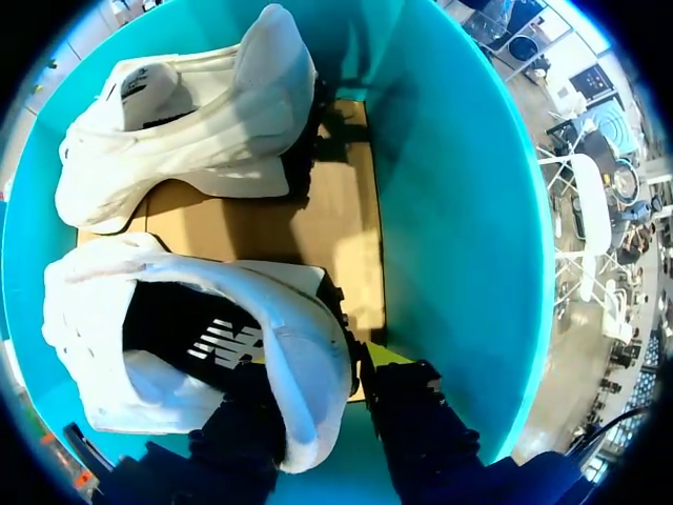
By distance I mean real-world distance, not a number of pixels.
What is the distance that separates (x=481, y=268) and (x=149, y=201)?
0.249 metres

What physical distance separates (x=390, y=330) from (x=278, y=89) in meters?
0.173

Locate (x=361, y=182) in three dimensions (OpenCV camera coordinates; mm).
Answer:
(22, -62, 175)

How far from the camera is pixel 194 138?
0.081m

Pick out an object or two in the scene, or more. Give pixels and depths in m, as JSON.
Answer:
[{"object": "shoebox wall", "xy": [452, 210], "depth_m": 0.086}]

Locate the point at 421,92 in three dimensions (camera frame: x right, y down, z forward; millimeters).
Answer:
(47, -90, 89)

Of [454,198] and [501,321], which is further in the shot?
[454,198]

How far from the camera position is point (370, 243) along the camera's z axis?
0.174 meters

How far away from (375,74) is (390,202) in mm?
116

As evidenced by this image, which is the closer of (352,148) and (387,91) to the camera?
(387,91)

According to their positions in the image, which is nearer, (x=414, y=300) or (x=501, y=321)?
(x=501, y=321)

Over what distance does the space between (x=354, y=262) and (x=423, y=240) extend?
0.068 m

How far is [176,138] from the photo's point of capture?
2.94 inches

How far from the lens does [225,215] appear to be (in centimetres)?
16.1

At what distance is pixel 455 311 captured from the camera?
0.286 ft

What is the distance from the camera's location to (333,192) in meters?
0.172

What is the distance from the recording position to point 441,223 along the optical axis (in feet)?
0.315

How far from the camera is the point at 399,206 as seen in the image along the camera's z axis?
140mm
